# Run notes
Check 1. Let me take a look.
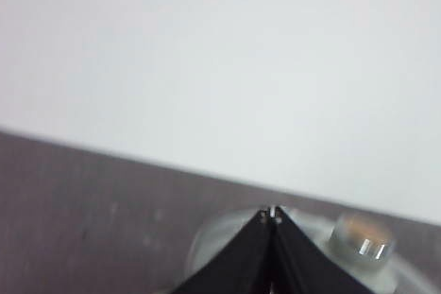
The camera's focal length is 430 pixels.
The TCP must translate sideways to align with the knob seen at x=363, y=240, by 6.2 cm right.
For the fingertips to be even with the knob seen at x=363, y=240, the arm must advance 14.5 cm.
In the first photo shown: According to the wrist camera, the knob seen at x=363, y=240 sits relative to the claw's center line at 10.1 cm down.
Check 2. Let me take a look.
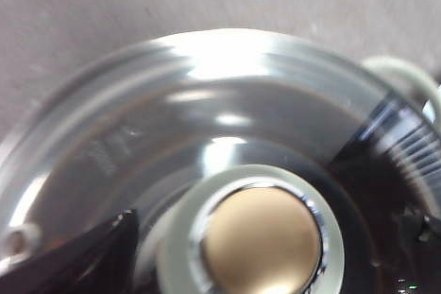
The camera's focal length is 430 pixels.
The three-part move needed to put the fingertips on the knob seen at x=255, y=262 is 0.6 cm left, 1.3 cm down and 0.6 cm forward.
